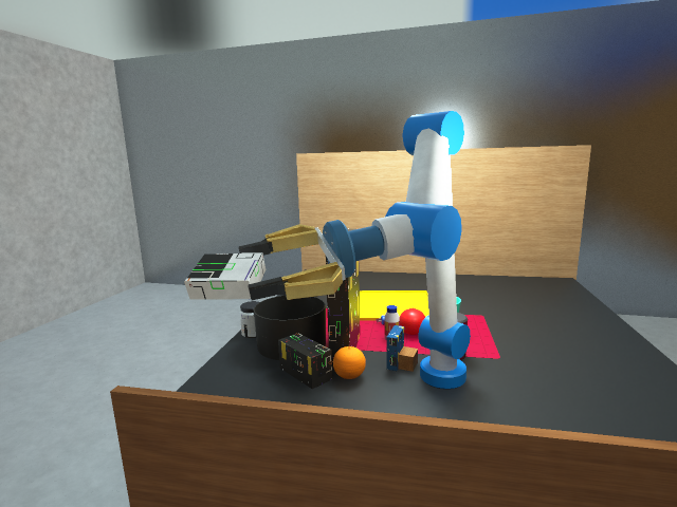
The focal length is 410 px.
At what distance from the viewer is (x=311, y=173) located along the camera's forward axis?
1832mm

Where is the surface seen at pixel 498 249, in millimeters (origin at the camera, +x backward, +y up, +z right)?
(-1743, 16, 683)

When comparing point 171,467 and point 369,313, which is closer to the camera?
point 171,467

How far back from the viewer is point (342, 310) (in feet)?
3.289

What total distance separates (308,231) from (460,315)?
23.64 inches

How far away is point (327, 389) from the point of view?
36.95 inches

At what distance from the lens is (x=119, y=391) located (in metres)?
0.762

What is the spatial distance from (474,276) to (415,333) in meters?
0.703

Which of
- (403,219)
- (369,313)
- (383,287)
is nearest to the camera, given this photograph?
(403,219)

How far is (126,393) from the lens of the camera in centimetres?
75.6

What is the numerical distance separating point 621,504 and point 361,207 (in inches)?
54.40

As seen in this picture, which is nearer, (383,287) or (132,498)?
(132,498)

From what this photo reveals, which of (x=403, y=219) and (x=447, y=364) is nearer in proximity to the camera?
(x=403, y=219)

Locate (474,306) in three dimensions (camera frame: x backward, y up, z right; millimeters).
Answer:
(-1417, -185, 471)

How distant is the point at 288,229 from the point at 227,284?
154 millimetres

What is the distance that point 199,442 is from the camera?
2.451 feet

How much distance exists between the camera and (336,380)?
0.973 meters

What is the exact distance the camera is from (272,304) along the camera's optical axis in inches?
48.00

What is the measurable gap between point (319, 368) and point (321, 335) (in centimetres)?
17.3

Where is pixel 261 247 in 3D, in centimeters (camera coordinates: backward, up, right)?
(-60.5, 0.9, -11.4)

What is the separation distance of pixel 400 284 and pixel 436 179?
105.4 centimetres

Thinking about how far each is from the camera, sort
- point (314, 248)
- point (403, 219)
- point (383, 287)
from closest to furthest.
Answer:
point (403, 219)
point (383, 287)
point (314, 248)

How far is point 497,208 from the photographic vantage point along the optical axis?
1705 mm
